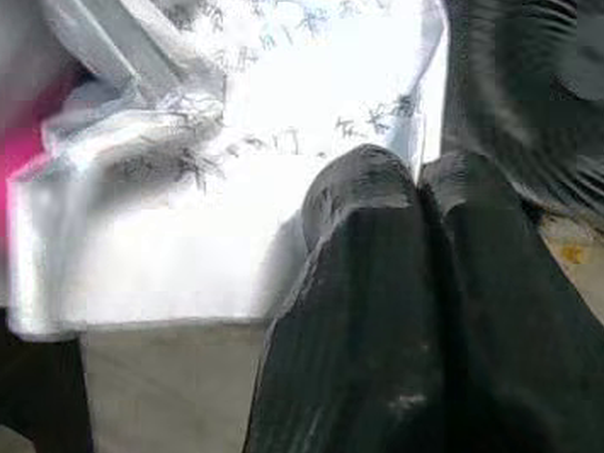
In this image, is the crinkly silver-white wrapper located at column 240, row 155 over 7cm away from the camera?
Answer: yes
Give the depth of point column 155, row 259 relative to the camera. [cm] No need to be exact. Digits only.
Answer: 11
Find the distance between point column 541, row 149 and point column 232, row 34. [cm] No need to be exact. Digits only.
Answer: 44
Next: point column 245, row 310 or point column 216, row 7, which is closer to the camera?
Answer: point column 245, row 310
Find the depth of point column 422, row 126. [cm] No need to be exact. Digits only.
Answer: 11
